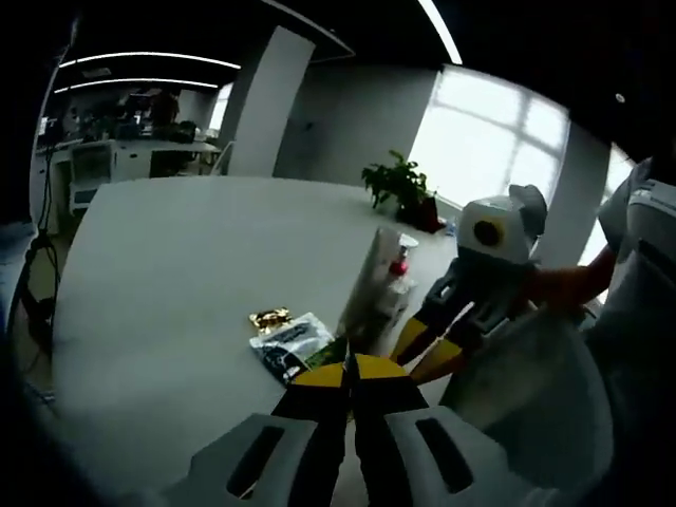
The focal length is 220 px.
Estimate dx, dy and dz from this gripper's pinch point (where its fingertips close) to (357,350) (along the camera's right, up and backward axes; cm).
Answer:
(2.4, -9.1, -18.1)

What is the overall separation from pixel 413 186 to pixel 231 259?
0.96 m

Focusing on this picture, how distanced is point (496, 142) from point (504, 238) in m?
2.59

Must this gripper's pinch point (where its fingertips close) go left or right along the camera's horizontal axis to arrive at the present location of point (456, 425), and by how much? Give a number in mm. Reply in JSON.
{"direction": "right", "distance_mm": 36}

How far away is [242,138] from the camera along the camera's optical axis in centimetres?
235.8

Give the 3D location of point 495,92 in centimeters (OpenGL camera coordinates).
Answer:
(177.8, 186.9, -161.6)

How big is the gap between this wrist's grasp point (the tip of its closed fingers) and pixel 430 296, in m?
0.10

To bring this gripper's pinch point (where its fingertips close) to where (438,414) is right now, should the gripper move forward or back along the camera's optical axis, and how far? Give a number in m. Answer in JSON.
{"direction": "back", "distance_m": 0.073}

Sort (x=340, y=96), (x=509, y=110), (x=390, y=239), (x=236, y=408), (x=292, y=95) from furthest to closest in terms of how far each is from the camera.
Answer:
1. (x=340, y=96)
2. (x=292, y=95)
3. (x=509, y=110)
4. (x=390, y=239)
5. (x=236, y=408)

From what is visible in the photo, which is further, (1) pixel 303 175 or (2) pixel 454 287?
(1) pixel 303 175

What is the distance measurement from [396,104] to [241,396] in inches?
123.29

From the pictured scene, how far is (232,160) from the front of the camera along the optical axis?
2426mm

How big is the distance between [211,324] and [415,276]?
52.1 centimetres

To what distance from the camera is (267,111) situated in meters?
2.38

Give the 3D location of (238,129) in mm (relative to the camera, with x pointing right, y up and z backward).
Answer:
(-1293, 1528, -2237)

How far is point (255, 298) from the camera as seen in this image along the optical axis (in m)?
0.34

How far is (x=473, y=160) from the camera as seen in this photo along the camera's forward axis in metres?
2.03

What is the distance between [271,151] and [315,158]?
2.344 feet

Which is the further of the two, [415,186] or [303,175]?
[303,175]

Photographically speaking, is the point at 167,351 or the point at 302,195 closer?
the point at 167,351

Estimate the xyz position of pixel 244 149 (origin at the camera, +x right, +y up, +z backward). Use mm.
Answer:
(-1270, 1338, -2467)

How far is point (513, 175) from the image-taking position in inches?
70.30

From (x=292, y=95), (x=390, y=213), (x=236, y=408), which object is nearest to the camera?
(x=236, y=408)

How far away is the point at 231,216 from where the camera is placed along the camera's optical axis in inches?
23.19

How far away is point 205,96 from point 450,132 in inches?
241.66

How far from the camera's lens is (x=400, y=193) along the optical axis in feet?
3.61

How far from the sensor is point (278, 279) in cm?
40.6
